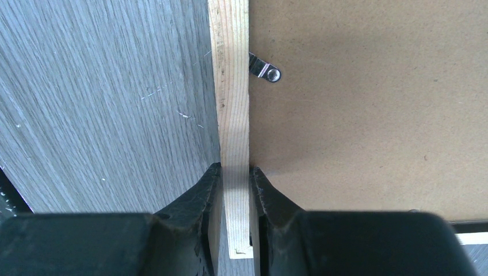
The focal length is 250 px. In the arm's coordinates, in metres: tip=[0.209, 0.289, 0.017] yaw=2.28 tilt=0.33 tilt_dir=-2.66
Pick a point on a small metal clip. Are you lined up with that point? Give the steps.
Small metal clip: pixel (263, 70)
Going straight down, the gripper lands at: (236, 171)
Error right in the image ≈ 0.013 m
Error up in the image ≈ 0.061 m
Image right, in the arm's axes = (cos(yaw), sin(yaw)) = (cos(2.28), sin(2.28)) = (-0.651, 0.759)
Image up, in the arm's axes = (-sin(yaw), cos(yaw)) = (-0.759, -0.651)
Move = error right × image right + error up × image up = 0.013 × (-0.651, 0.759) + 0.061 × (-0.759, -0.651) = (-0.055, -0.030) m
Goal = tip + move = (0.209, 0.289) + (-0.055, -0.030) = (0.154, 0.259) m
Distance to move = √((-0.055)² + (-0.030)²) = 0.063 m
Lined up (within 0.02 m)? 0.063 ≥ 0.02, so no
